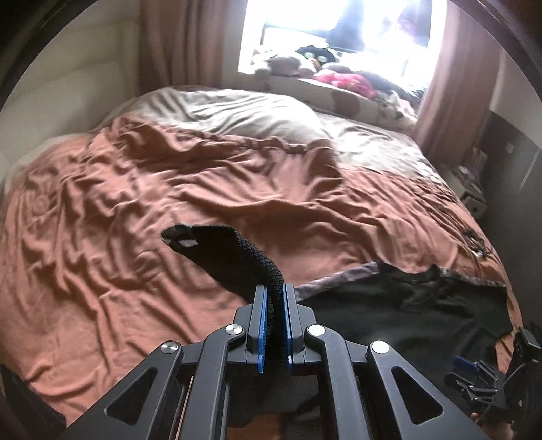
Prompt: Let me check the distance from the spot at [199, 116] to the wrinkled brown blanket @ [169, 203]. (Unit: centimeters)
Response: 38.7 cm

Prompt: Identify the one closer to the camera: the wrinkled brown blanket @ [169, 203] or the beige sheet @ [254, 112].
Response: The wrinkled brown blanket

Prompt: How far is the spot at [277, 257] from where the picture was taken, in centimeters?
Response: 35.0 cm

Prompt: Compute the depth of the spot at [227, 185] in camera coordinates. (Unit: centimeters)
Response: 44.4 cm

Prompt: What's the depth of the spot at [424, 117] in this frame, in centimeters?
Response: 93.7 cm

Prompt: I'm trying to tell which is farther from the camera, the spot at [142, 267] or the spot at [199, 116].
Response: The spot at [199, 116]

